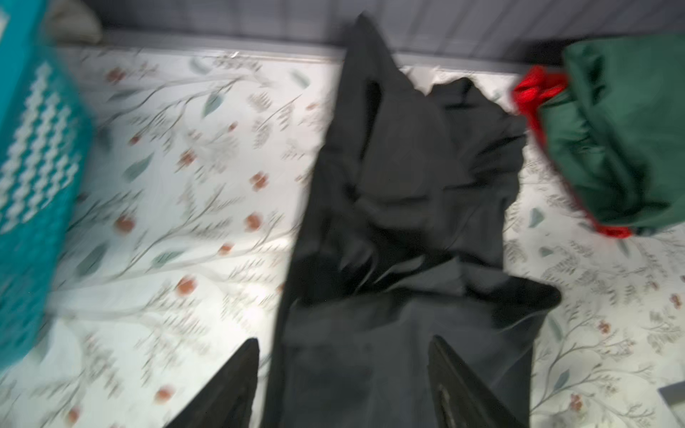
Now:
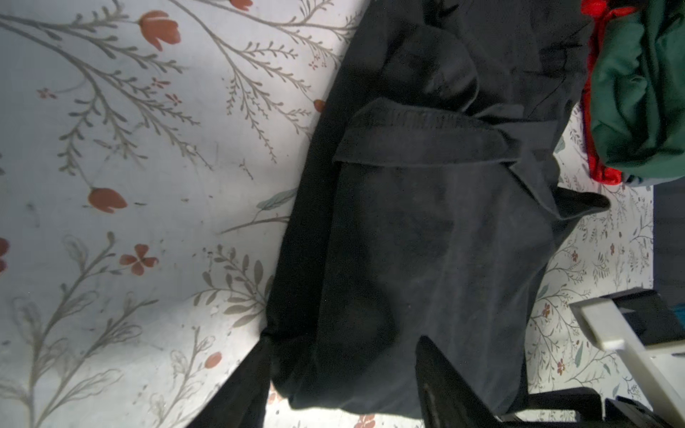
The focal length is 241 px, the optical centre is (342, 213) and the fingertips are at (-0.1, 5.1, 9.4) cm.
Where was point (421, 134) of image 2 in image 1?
[324, 321]
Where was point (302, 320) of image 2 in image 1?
out of view
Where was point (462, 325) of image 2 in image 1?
out of view
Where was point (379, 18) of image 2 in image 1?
[311, 215]
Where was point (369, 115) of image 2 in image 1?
[292, 312]
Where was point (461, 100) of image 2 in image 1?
[363, 272]
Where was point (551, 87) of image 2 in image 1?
[478, 198]
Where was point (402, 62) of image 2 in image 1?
[328, 244]
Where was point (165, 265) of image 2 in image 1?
out of view
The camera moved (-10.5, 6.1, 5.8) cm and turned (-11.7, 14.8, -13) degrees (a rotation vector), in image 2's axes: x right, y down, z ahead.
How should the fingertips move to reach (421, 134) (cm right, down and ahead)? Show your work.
Same point in image 1: (324, 321)
Lens distortion: small
Without the rotation = (324, 321) rotated by (11.7, -14.8, 13) degrees = (243, 258)
Parallax in x = 243 - 421 = -178 px
Pixels from centre = 243 - 342 = -99 px
Depth = (focal length * move right - pixels from centre * move ahead) / parallax = (241 * (-10.5) - (-99) * 5.8) / (-178) = (-2530.5 - (-574.2)) / (-178) = -1956.3 / (-178) = 11.0 cm
Right of the camera ~ 3.6 cm
Down from the camera ~ -3.4 cm
Offset = (right, down, depth) - fingertips = (3.6, -3.4, 11.0) - (-0.1, 5.1, 9.4) = (3.7, -8.5, 1.6) cm
Between the fingers? no
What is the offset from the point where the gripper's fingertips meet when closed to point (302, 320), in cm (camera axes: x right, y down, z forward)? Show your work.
Same point in image 1: out of view, so can't triangulate
Depth by eye ~ 13.1 cm
Right of the camera ~ -2.2 cm
Down from the camera ~ 5.4 cm
Offset = (right, down, depth) - fingertips = (-2.2, 5.4, 13.1) - (-0.1, 5.1, 9.4) = (-2.1, 0.3, 3.7) cm
Between the fingers? no
